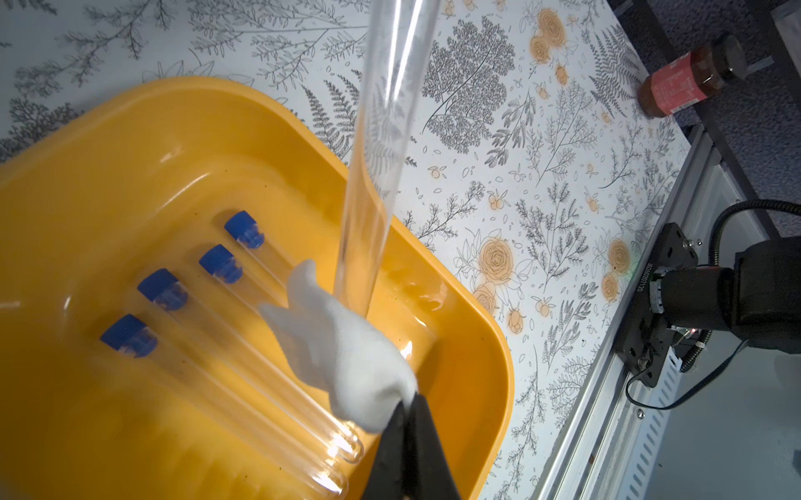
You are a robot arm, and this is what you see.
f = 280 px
[INFO] end effector lateral offset to the yellow tray @ x=121, y=196 (millimeters; positive means right): -140
[INFO] jaw tip to the test tube @ x=129, y=337 distance (millimeters): 147
[INFO] the yellow tray @ x=121, y=196 z distance from camera (millimeters): 139
[INFO] the yellow tray @ x=121, y=196 vert. offset from the gripper axis, wrist cam (millimeters; count down as positive): -47
